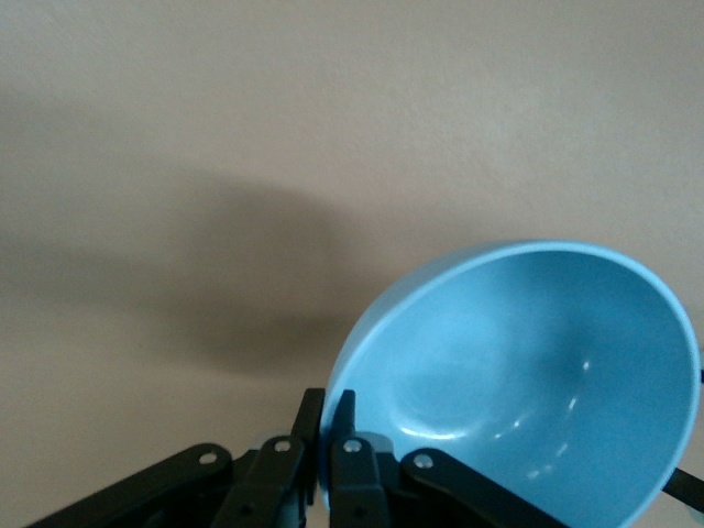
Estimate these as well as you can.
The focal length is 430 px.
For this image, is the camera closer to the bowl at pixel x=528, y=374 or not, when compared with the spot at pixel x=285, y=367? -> Yes
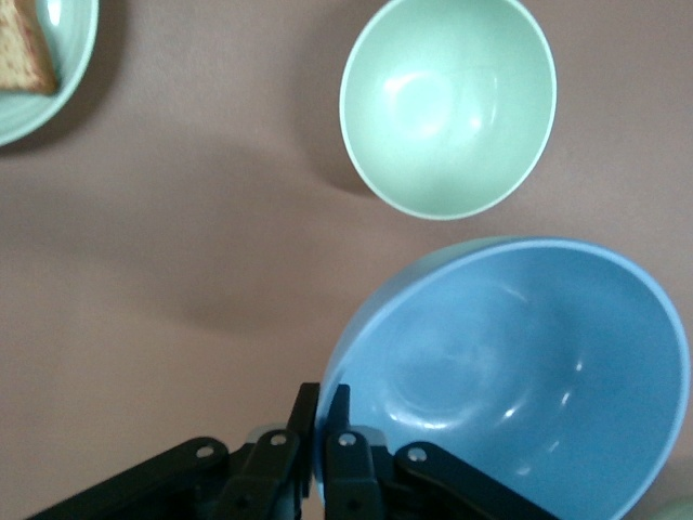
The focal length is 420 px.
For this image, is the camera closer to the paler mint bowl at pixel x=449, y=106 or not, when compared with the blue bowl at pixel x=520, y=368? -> No
